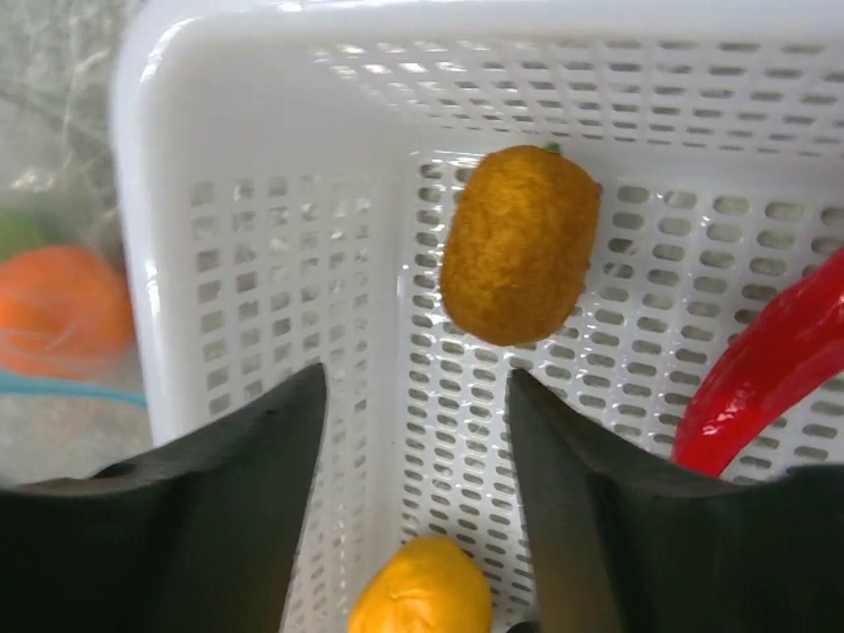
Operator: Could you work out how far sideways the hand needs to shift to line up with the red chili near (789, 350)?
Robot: 11.4 cm to the right, more or less.
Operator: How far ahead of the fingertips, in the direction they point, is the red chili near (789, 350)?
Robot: About 1.1 cm, forward only.
